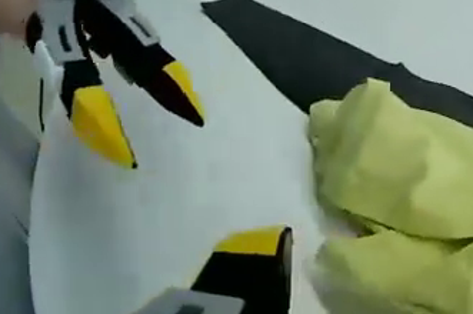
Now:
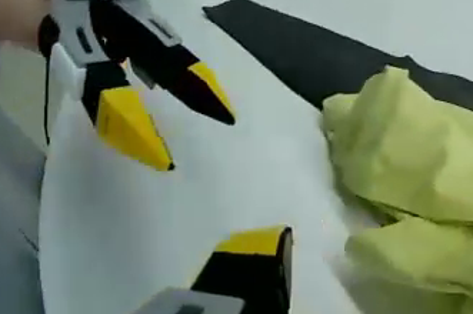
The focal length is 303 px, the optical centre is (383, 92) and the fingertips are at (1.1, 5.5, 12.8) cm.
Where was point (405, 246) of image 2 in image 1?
[376, 259]
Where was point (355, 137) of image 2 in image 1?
[336, 146]
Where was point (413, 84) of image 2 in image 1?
[393, 96]
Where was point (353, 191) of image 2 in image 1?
[331, 200]
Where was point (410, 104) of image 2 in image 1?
[388, 117]
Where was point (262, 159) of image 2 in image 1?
[244, 162]
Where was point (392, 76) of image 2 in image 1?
[373, 87]
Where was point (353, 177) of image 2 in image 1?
[331, 186]
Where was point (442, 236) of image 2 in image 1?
[417, 251]
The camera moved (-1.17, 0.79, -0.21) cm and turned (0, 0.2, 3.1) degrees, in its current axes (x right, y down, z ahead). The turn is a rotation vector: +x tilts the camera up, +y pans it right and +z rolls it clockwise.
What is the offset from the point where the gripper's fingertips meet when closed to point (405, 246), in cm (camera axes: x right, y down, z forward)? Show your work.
Same point in image 1: (376, 259)
Lens distortion: too large to triangulate
Depth by eye ≈ 16.3 cm
Right of the camera ≈ 1.3 cm
Down from the camera ≈ 9.1 cm
Offset = (right, down, depth) − fingertips = (1.3, 9.1, 16.3) − (1.1, 5.5, 12.8) = (0.2, 3.6, 3.5) cm
Would the fingertips close on that exact spot? no
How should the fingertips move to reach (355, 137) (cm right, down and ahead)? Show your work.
Same point in image 1: (336, 146)
Lens distortion: small
Corrected for the turn = (336, 146) rotated by (0, -0.2, -3.1) degrees = (338, 149)
Disparity in x = 338 − 355 = -17 px
Pixels from centre = 338 − 383 = -45 px
Depth = (focal length × move right − pixels from centre × move ahead) / disparity = (303 × (-1.17) − (-45) × (-0.21)) / (-17) = (-354.51 − 9.45) / (-17) = -363.96 / (-17) = 21.4 cm
Right of the camera = (x − centre x) × depth / focal length = (355 − 383) × 21.4 / 303 = -2.0 cm
Down from the camera = (y − centre y) × depth / focal length = (137 − 92) × 21.4 / 303 = 3.2 cm
Offset = (right, down, depth) − fingertips = (-2.0, 3.2, 21.4) − (1.1, 5.5, 12.8) = (-3.1, -2.3, 8.6) cm
Would the fingertips close on that exact spot? no
